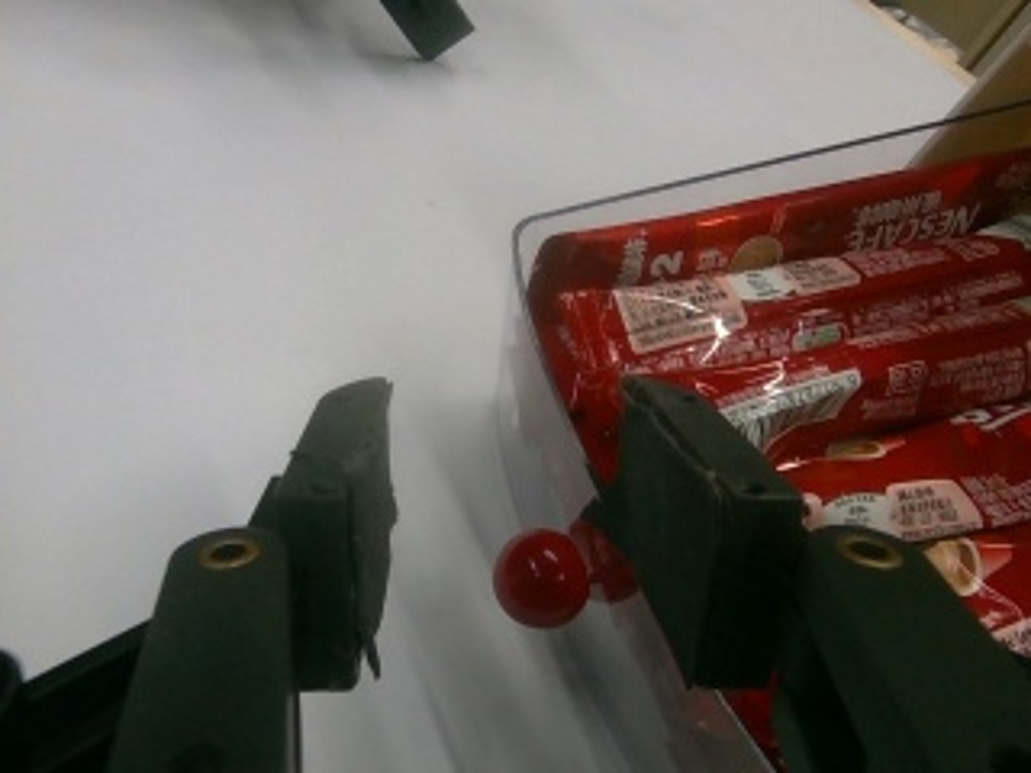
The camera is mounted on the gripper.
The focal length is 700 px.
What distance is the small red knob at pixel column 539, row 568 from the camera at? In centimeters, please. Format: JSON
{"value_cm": 9.8}

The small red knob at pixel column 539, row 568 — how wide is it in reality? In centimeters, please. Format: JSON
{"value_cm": 1.3}

